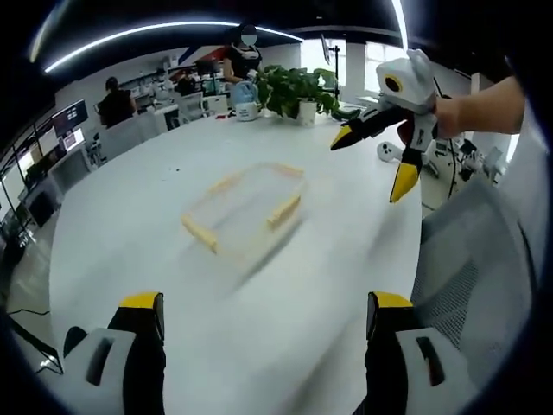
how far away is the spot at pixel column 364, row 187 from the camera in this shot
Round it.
Approx. 0.37 meters
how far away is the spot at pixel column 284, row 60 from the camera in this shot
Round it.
Approx. 4.49 meters
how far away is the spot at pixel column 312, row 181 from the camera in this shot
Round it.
Approx. 0.39 meters
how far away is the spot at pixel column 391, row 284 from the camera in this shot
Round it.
Approx. 0.20 meters
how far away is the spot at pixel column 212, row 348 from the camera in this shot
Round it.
Approx. 0.15 meters
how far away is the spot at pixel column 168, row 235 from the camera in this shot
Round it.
Approx. 0.28 meters
